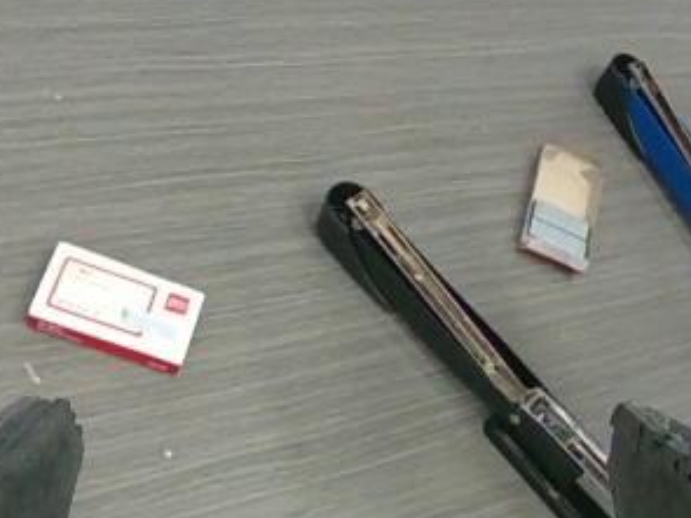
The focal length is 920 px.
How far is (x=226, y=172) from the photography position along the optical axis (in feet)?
1.546

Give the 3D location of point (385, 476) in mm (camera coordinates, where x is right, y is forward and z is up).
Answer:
(19, 425, -102)

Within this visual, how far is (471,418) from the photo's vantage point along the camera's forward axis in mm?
454

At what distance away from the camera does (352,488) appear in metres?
0.417

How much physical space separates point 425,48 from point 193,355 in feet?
0.820

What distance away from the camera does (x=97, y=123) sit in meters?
0.459

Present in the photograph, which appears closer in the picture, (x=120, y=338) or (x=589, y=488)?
(x=120, y=338)

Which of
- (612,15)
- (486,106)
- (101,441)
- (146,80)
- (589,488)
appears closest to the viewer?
(101,441)

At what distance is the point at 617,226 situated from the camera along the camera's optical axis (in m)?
0.549

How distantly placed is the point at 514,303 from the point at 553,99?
6.06 inches

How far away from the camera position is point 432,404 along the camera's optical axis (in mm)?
451

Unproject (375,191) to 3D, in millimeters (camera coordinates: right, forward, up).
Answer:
(17, 499, 36)

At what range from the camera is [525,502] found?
0.443m

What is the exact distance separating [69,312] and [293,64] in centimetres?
20.0

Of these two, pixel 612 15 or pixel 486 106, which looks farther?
pixel 612 15

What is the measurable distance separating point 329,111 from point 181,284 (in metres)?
0.140

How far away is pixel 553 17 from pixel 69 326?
1.271 ft

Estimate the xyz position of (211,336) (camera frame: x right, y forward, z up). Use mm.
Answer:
(-62, 428, -36)

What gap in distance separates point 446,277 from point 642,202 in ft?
0.518

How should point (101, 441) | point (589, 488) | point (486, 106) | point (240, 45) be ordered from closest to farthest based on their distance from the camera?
point (101, 441), point (589, 488), point (240, 45), point (486, 106)

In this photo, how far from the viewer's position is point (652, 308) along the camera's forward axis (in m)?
0.529

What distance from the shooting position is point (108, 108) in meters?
0.465

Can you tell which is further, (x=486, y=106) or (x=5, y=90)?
(x=486, y=106)
